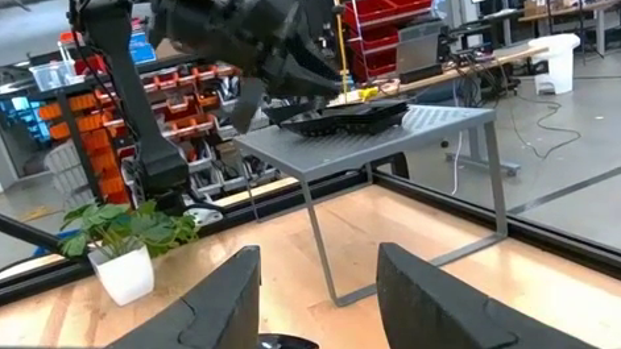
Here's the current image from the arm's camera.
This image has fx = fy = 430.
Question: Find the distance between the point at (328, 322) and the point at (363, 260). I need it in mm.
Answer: 122 mm

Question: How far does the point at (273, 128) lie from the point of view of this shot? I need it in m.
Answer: 0.652 m

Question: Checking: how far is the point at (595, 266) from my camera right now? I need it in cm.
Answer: 42.0 cm

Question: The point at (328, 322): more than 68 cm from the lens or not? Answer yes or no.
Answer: no

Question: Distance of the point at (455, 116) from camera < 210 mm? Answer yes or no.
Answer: no

